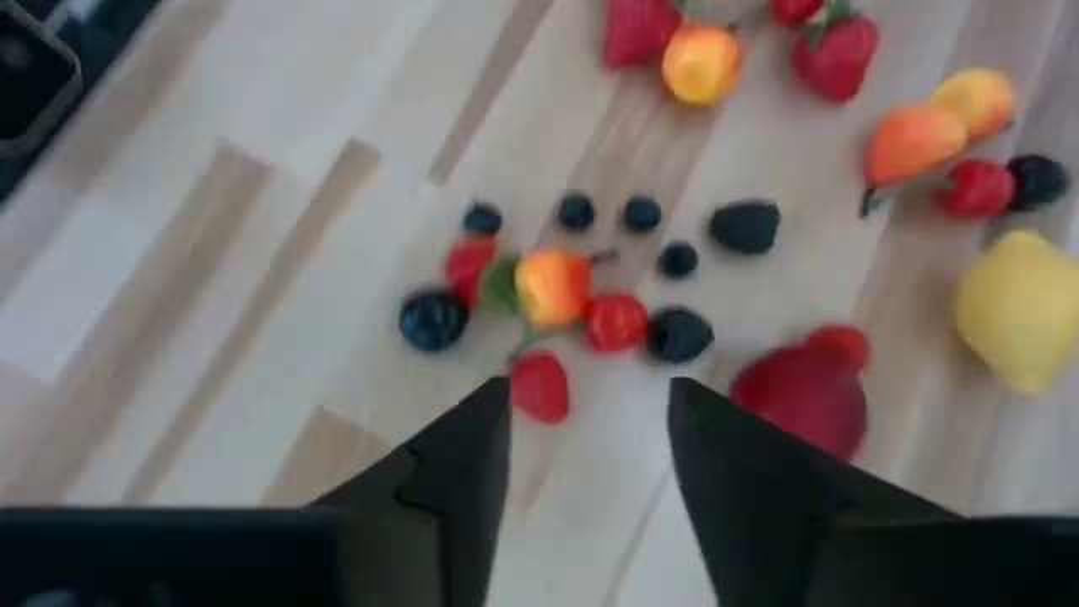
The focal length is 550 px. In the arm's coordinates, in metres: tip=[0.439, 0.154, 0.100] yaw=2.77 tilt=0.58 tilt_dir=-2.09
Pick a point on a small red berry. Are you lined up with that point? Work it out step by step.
Small red berry: pixel (540, 386)
Going straight down, the gripper lands at: (545, 412)
Offset right in the image ≈ -0.002 m
Offset up in the image ≈ 0.009 m
Image right, in the arm's axes = (cos(yaw), sin(yaw)) = (cos(2.77), sin(2.77)) = (-0.932, 0.363)
Image up, in the arm's axes = (-sin(yaw), cos(yaw)) = (-0.363, -0.932)
Move = offset right · image right + offset up · image up = -0.002 · (-0.932, 0.363) + 0.009 · (-0.363, -0.932) = (-0.001, -0.009) m
Target = tip + move = (0.439, 0.154) + (-0.001, -0.009) = (0.438, 0.145) m
Distance to move = √((-0.001)² + (-0.009)²) = 0.009 m
Lined up (within 0.02 m)? 0.009 < 0.02, so yes
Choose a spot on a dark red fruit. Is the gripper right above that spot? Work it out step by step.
Dark red fruit: pixel (808, 392)
Going straight down, the gripper lands at: (545, 412)
Offset right in the image ≈ 0.088 m
Offset up in the image ≈ 0.006 m
Image right, in the arm's axes = (cos(yaw), sin(yaw)) = (cos(2.77), sin(2.77)) = (-0.932, 0.363)
Image up, in the arm's axes = (-sin(yaw), cos(yaw)) = (-0.363, -0.932)
Move = offset right · image right + offset up · image up = 0.088 · (-0.932, 0.363) + 0.006 · (-0.363, -0.932) = (-0.084, 0.026) m
Target = tip + move = (0.439, 0.154) + (-0.084, 0.026) = (0.355, 0.180) m
Distance to move = √((-0.084)² + 0.026²) = 0.088 m
Lined up (within 0.02 m)? 0.088 ≥ 0.02, so no
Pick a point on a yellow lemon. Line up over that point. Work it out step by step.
Yellow lemon: pixel (1024, 307)
Going straight down, the gripper lands at: (545, 412)
Offset right in the image ≈ 0.180 m
Offset up in the image ≈ 0.039 m
Image right, in the arm's axes = (cos(yaw), sin(yaw)) = (cos(2.77), sin(2.77)) = (-0.932, 0.363)
Image up, in the arm's axes = (-sin(yaw), cos(yaw)) = (-0.363, -0.932)
Move = offset right · image right + offset up · image up = 0.180 · (-0.932, 0.363) + 0.039 · (-0.363, -0.932) = (-0.182, 0.029) m
Target = tip + move = (0.439, 0.154) + (-0.182, 0.029) = (0.257, 0.183) m
Distance to move = √((-0.182)² + 0.029²) = 0.184 m
Lined up before moving (within 0.02 m)? 0.184 ≥ 0.02, so no
